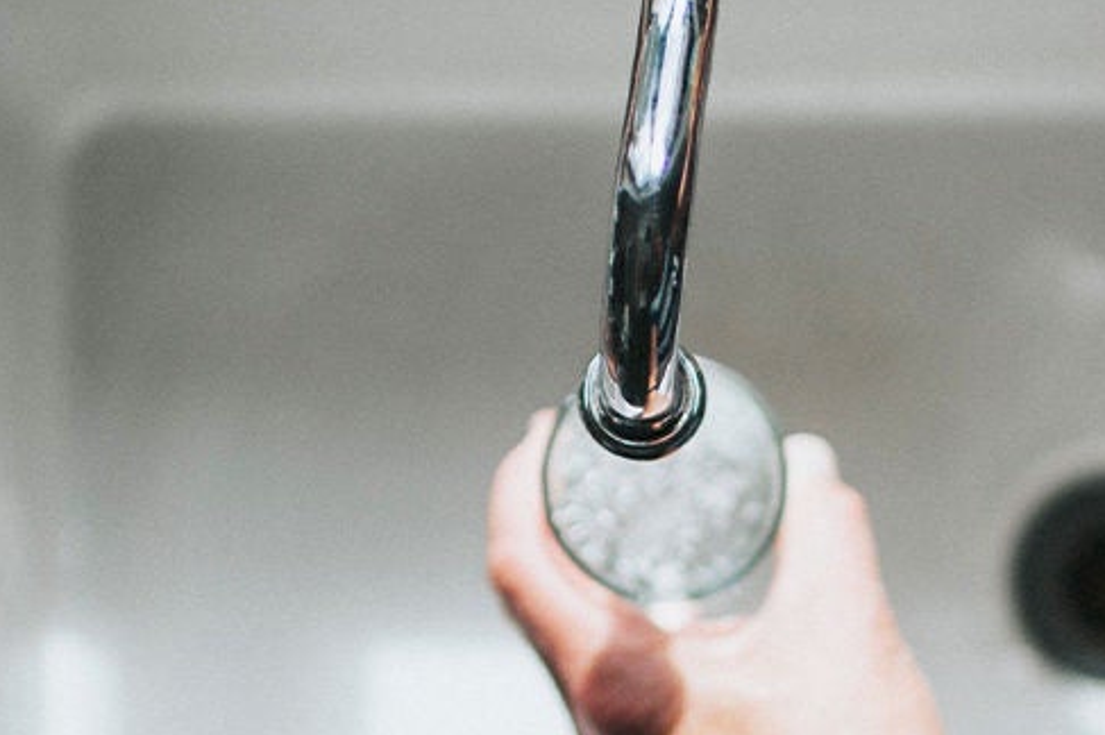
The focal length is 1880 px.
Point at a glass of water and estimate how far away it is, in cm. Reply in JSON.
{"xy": [675, 502], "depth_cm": 56.5}
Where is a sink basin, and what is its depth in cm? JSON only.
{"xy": [988, 339], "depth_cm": 74.6}
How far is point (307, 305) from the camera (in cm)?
74.1
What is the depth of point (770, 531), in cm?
55.8
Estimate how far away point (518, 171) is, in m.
0.74
